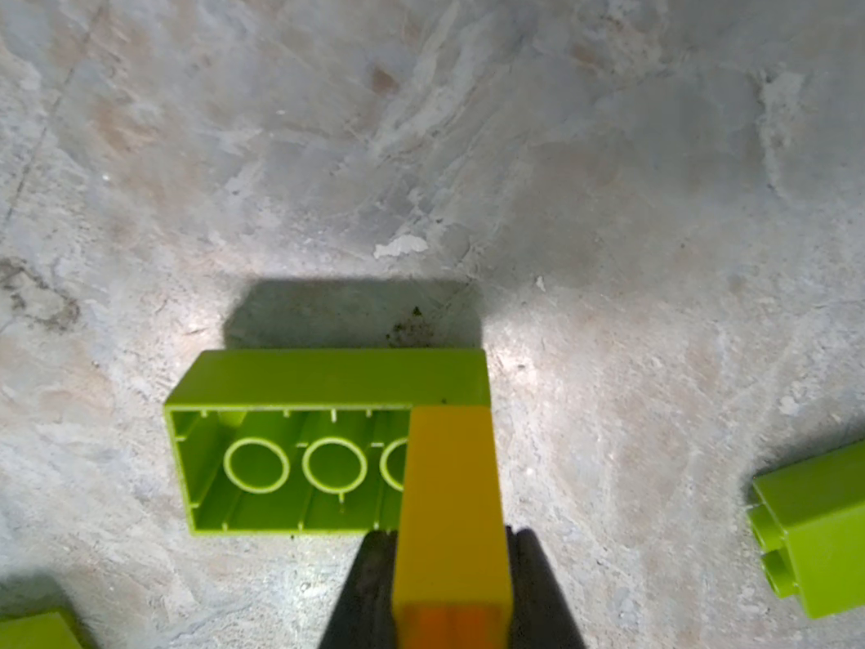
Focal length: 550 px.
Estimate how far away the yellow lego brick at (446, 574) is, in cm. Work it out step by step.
Real size ≈ 1.5 cm
Edges: (394, 574), (510, 574)
Size in the image = 510 - 394 = 116 px
Distance = focal length × real size / size in the image = 550 × 1.5 / 116 = 7.1 cm
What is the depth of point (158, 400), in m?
0.132
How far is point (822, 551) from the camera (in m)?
0.132
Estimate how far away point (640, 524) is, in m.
0.150
